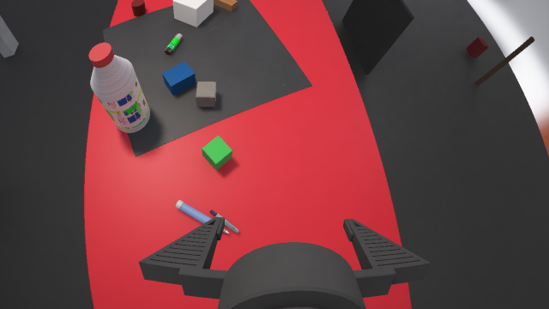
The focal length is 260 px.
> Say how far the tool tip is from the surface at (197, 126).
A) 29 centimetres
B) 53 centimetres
A) 29 centimetres
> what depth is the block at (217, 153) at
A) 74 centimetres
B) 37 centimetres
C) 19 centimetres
B) 37 centimetres
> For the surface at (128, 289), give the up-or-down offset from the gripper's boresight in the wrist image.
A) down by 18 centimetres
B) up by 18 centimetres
A) down by 18 centimetres
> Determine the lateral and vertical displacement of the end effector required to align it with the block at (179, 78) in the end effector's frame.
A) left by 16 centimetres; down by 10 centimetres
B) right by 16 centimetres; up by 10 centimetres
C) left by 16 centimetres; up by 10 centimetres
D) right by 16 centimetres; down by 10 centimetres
C) left by 16 centimetres; up by 10 centimetres
